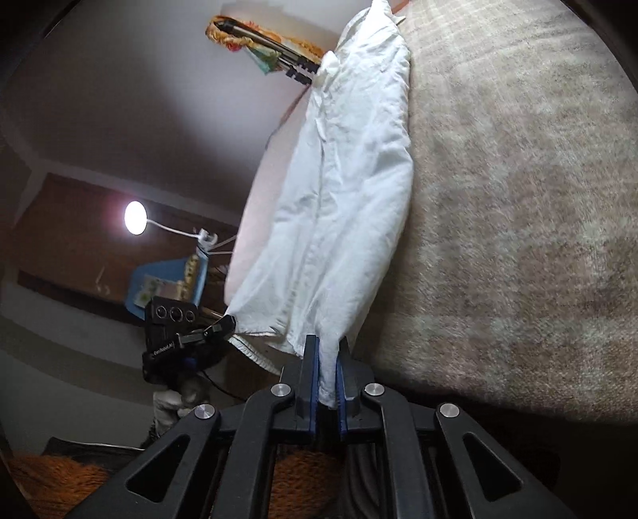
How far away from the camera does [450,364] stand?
0.322 feet

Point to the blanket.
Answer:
(518, 200)

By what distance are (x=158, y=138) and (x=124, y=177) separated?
0.79m

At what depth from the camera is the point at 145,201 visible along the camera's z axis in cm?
143.6

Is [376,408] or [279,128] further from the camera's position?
[279,128]

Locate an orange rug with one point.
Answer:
(44, 479)

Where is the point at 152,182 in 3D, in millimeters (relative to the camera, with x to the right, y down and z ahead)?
(-1190, -644, 1373)

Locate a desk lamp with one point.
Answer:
(134, 218)

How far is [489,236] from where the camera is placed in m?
0.09

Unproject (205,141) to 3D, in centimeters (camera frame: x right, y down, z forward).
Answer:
(-53.0, -61.2, 94.2)

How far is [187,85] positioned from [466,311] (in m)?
1.01

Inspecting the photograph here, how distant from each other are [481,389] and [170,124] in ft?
4.13

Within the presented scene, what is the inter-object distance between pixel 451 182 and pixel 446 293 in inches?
2.48

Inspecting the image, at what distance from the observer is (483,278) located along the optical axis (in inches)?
3.70

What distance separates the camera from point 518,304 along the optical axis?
0.08 meters

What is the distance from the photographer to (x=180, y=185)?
4.599 ft

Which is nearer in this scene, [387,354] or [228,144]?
[387,354]

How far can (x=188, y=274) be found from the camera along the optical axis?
881mm

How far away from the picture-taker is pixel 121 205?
1276 mm

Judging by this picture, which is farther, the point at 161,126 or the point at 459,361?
the point at 161,126
